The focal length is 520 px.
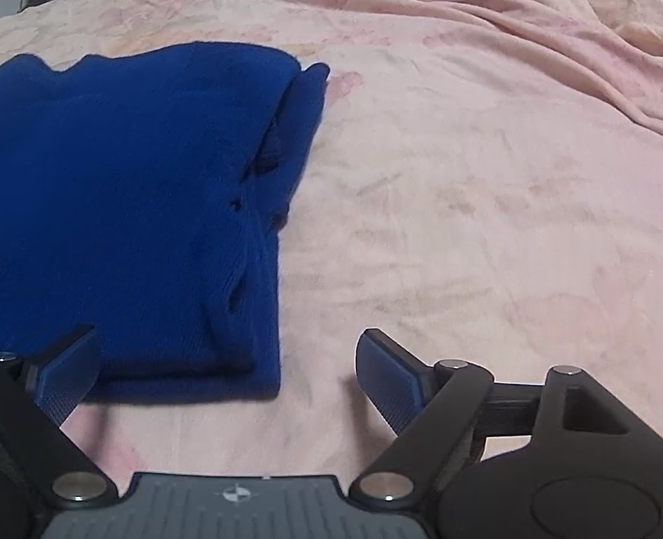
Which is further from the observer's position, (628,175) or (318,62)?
(318,62)

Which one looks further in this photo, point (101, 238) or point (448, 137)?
point (448, 137)

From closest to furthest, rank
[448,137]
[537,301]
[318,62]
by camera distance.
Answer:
[537,301], [448,137], [318,62]

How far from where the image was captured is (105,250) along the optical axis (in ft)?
0.64

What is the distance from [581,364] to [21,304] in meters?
0.21

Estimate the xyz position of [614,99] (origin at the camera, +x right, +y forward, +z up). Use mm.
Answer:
(191, 293, 102)

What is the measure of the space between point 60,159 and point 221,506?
230mm

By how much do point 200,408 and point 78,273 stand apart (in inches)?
2.86

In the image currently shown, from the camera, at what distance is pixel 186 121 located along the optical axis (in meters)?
0.25

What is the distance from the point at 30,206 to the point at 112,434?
0.12 metres

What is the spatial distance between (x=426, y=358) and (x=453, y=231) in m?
0.07

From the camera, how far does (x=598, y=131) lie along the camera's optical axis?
0.901 feet

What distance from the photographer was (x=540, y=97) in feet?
0.99

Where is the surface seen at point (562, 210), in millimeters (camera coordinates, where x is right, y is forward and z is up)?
(111, 230, 25)

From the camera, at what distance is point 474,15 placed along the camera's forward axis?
37.0 cm

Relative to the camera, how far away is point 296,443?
0.16m

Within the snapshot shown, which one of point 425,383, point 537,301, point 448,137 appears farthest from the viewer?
point 448,137

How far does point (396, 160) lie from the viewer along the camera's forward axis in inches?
10.30

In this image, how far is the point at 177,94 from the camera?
27.5 cm

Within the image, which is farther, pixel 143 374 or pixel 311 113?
pixel 311 113

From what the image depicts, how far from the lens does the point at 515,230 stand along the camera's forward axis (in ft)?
0.73

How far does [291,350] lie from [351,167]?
0.364ft

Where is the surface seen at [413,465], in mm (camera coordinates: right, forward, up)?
(12, 68, -27)
